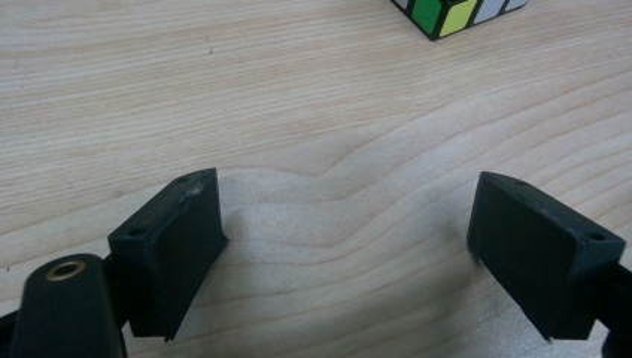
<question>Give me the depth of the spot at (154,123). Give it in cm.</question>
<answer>12.3 centimetres</answer>
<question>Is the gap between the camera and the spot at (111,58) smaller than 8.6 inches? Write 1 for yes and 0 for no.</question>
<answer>1</answer>
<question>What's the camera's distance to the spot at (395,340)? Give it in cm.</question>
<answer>8.9 centimetres</answer>
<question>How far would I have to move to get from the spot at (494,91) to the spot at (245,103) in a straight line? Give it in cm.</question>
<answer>10.0 centimetres</answer>
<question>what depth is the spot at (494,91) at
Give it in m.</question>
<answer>0.130 metres</answer>
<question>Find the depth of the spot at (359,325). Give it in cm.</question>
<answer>9.1 centimetres</answer>
